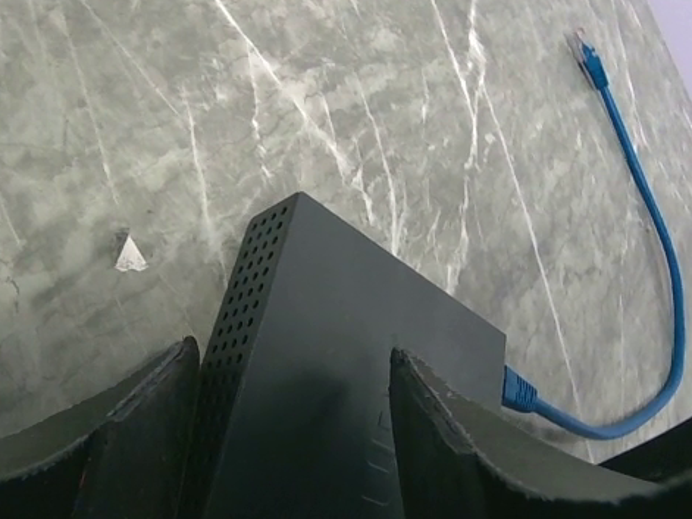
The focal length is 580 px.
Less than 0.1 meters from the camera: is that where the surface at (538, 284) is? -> nope
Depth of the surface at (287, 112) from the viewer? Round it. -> Looks like 0.20 meters.
